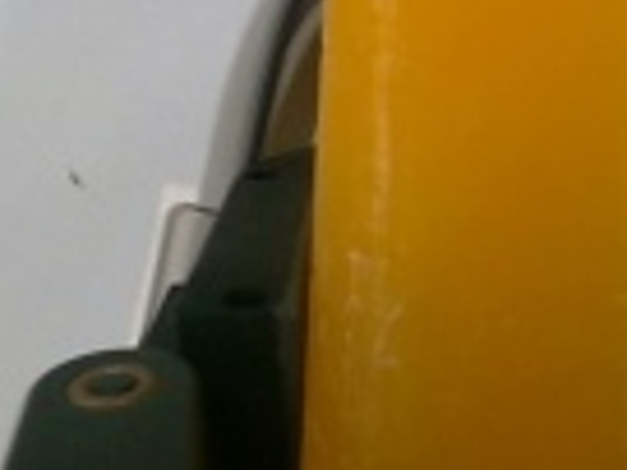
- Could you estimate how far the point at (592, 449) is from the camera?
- ~7.2cm.
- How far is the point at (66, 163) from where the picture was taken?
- ~17.6cm.
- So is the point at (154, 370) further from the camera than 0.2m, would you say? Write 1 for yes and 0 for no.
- 0
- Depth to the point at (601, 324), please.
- ~7.3cm.
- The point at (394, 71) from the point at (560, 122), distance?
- ~1.4cm.
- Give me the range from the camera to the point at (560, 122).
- ~7.7cm.
